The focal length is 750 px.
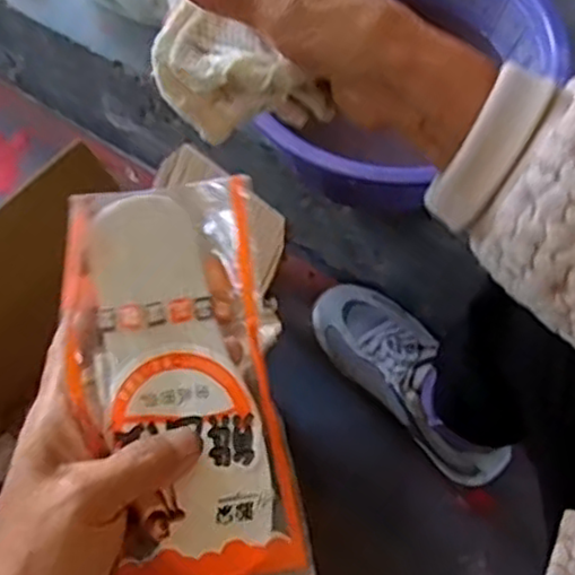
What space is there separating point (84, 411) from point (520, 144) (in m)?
0.209

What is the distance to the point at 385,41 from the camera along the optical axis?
0.310 metres

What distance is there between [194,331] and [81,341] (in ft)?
0.155

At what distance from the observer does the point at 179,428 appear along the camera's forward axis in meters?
0.311

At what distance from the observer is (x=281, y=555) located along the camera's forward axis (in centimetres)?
30.8

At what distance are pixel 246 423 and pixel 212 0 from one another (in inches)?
7.00

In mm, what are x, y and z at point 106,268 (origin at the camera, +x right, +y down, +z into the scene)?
(-76, -8, 314)

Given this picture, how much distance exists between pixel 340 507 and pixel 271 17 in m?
0.566

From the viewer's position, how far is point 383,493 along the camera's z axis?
2.522ft

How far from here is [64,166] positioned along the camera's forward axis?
25.21 inches

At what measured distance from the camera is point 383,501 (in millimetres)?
767

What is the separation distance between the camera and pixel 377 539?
75.7 centimetres

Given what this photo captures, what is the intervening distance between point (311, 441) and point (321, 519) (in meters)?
0.078

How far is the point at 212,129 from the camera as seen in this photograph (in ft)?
1.259

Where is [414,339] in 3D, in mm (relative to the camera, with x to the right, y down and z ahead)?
(127, 52, 758)

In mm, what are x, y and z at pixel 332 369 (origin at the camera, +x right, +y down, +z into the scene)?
(49, 89, 814)

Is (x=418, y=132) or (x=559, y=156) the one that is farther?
(x=418, y=132)

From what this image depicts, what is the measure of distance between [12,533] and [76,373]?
0.068 m

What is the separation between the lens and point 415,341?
0.754 meters
